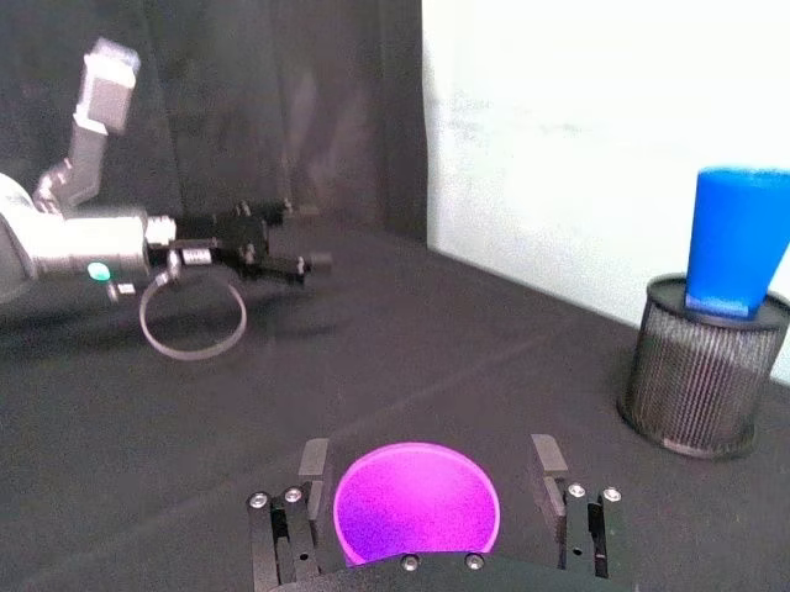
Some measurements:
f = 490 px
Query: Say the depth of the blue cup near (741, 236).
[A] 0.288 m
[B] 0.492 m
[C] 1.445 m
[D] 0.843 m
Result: [A] 0.288 m
